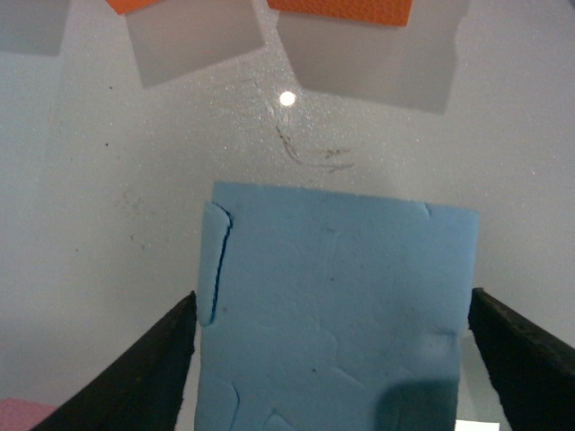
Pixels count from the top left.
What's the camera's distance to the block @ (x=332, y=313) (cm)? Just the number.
7.6

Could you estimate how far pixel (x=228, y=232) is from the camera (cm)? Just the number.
8.2

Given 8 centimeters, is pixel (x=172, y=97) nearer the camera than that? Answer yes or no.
no

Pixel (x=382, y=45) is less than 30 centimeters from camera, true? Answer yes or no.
yes

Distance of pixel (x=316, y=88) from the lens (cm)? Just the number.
15.1

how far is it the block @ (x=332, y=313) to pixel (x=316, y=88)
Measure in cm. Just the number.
10.6

